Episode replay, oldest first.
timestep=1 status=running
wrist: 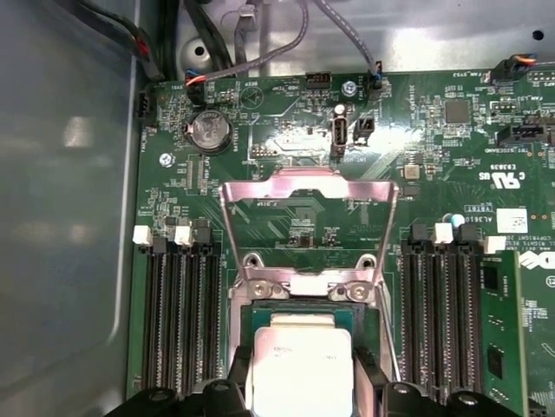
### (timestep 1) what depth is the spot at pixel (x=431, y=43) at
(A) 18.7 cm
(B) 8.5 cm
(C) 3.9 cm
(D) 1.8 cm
(A) 18.7 cm

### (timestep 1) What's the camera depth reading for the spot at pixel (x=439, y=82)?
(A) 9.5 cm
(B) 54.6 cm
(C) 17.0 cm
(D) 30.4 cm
(C) 17.0 cm

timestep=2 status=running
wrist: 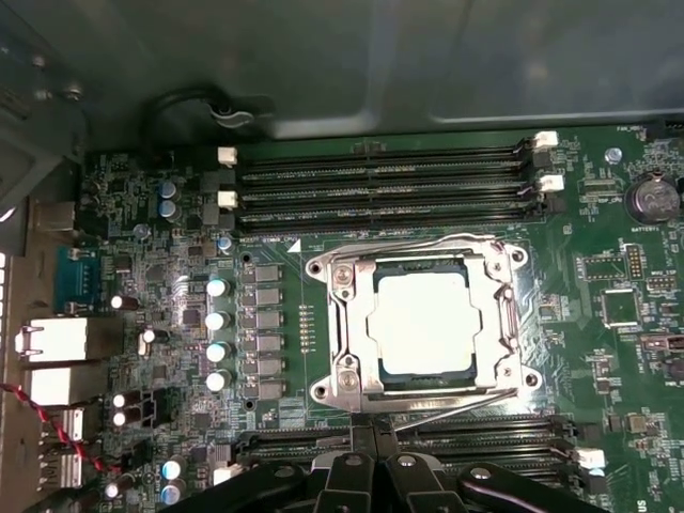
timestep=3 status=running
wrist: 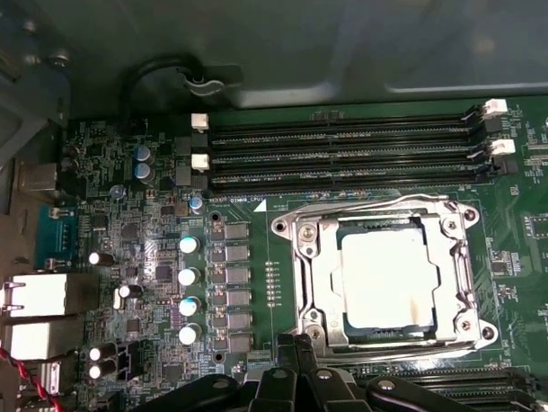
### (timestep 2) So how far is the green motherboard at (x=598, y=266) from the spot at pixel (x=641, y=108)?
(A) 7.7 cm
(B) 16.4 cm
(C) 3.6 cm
(A) 7.7 cm

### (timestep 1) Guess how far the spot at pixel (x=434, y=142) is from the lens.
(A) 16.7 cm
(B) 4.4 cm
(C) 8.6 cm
(A) 16.7 cm

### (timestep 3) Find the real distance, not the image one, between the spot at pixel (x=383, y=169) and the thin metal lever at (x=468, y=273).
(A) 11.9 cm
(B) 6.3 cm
(B) 6.3 cm

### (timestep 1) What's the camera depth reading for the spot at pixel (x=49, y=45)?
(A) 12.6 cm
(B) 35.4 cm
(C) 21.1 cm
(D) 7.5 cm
(A) 12.6 cm

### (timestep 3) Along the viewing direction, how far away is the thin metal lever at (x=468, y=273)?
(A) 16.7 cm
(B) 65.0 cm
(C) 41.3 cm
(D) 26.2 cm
(A) 16.7 cm

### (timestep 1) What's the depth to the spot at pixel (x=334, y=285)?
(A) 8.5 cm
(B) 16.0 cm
(B) 16.0 cm

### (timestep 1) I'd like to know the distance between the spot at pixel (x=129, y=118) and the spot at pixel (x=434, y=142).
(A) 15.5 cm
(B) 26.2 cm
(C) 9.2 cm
(A) 15.5 cm

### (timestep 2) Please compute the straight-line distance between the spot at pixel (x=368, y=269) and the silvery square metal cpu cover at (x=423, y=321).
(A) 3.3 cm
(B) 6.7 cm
(A) 3.3 cm

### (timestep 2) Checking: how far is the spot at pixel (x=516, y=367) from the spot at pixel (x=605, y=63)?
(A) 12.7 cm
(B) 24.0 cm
(A) 12.7 cm

